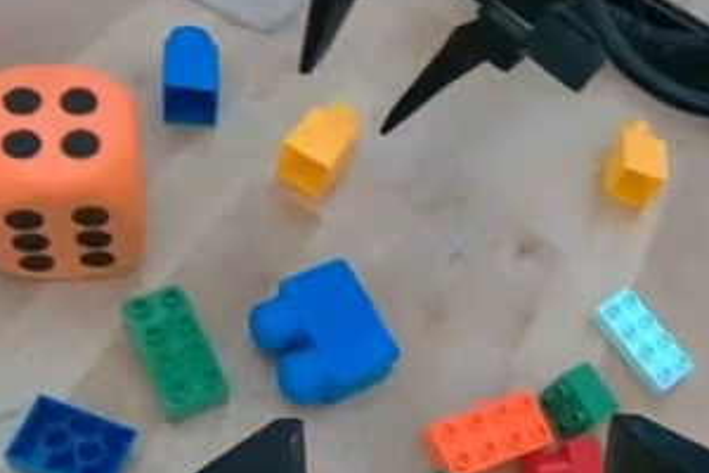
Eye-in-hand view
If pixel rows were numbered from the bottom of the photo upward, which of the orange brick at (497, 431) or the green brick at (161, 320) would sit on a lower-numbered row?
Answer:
the orange brick
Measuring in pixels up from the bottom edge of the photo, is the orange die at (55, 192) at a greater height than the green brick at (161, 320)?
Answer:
yes
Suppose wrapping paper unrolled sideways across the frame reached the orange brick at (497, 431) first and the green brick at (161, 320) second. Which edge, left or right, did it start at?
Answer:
right
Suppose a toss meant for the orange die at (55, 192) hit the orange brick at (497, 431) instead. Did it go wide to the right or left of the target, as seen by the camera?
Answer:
right
